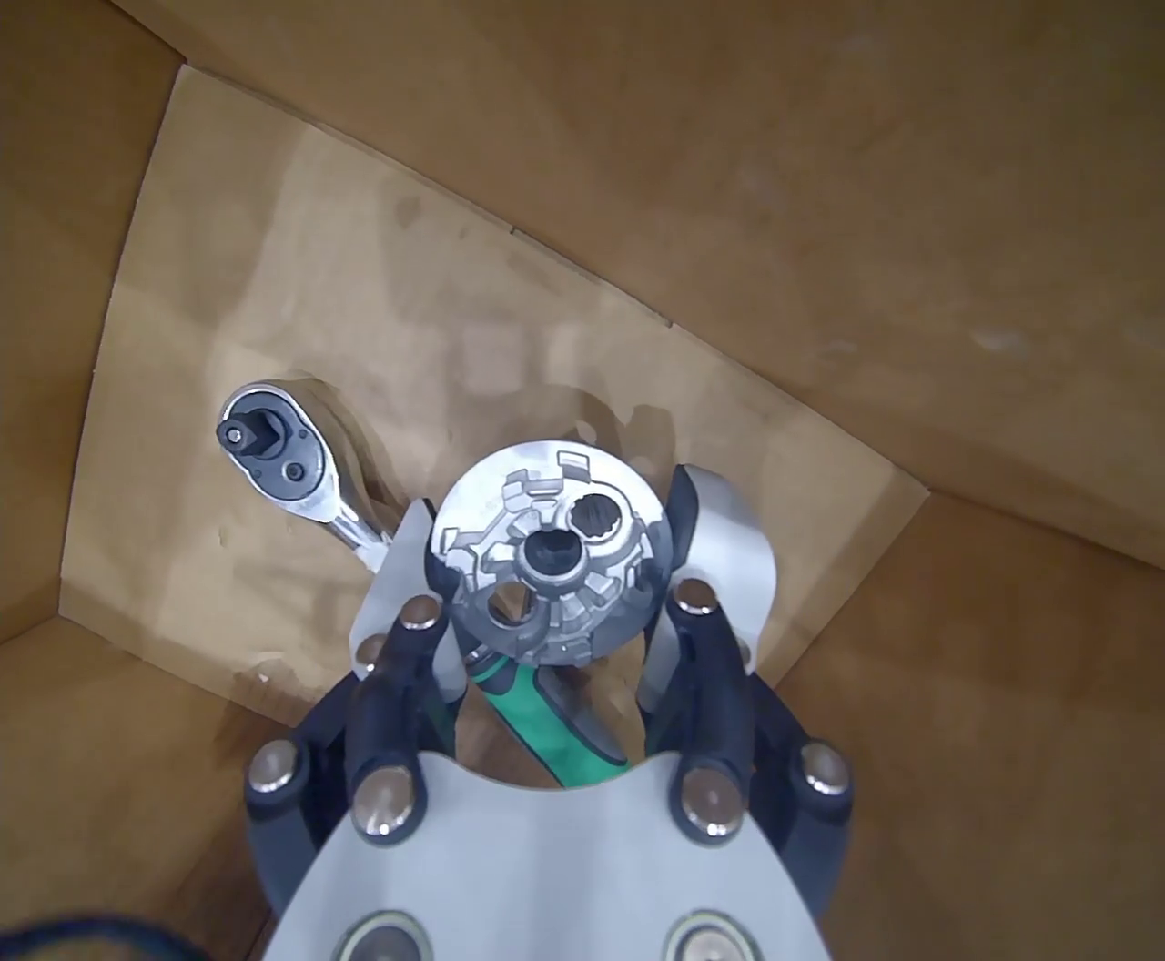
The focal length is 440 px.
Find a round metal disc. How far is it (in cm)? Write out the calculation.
Position in the image: (584, 482)
Edge pixels: (518, 444), (592, 660)
Span in the image = sqrt((592 - 518)**2 + (660 - 444)**2) = 228 px
Physical span ~ 5.5 cm
Depth = focal length * physical span / span in the image = 440 * 5.5 / 228 = 10.6 cm
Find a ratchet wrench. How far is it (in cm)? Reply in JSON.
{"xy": [271, 449], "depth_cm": 13.1}
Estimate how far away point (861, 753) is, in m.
0.134
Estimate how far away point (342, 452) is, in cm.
14.1
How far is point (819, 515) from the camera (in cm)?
15.9
